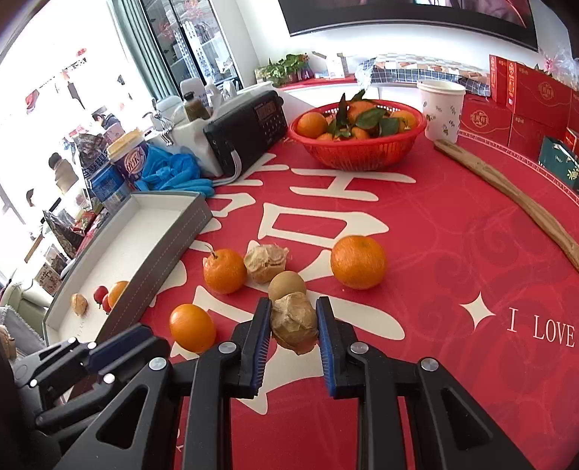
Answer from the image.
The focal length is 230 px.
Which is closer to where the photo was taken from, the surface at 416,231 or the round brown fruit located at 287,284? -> the round brown fruit located at 287,284
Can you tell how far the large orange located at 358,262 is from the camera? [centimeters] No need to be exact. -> roughly 13 centimeters
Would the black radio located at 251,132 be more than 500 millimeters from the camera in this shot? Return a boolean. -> false
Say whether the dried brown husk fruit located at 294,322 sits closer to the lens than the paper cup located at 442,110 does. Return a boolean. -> true
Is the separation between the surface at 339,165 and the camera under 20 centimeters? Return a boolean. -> false
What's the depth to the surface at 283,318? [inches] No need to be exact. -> roughly 4 inches
